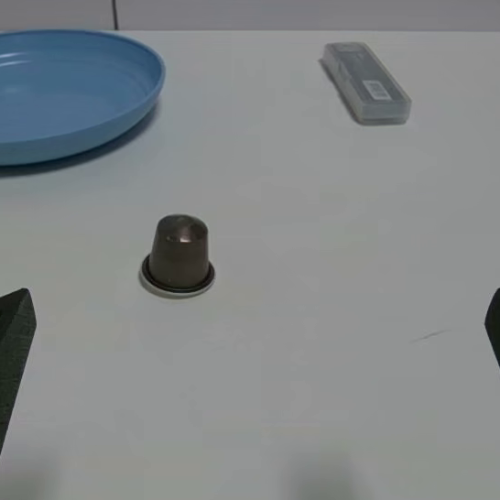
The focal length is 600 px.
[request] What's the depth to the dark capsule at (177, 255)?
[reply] 27.1cm
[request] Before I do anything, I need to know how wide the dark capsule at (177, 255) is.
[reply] 2.8cm
